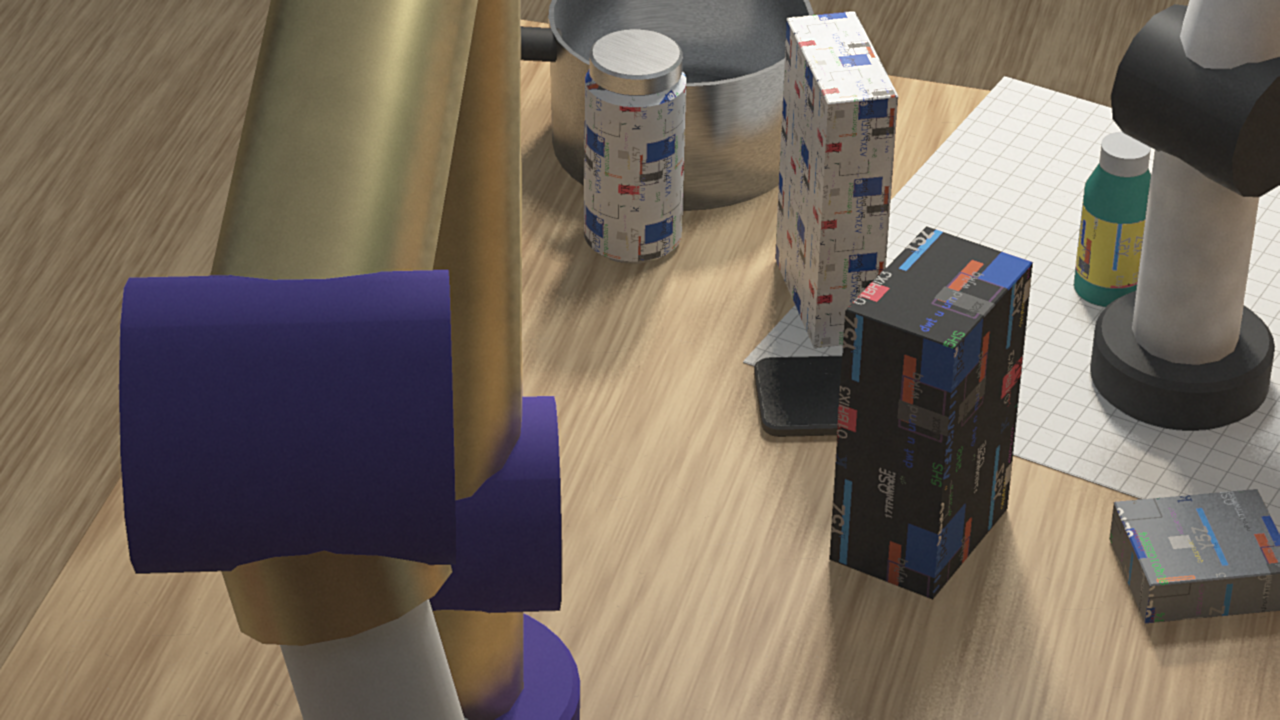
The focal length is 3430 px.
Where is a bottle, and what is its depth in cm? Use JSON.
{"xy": [1113, 221], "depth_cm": 206.8}
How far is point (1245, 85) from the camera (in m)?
1.878
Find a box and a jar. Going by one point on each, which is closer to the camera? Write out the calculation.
Box: at (928, 410), depth ≈ 181.0 cm
Jar: at (634, 146), depth ≈ 207.7 cm
Comparison: 181.0 < 207.7
Closer to the camera: box
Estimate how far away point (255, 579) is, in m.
1.227
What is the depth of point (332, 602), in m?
1.222
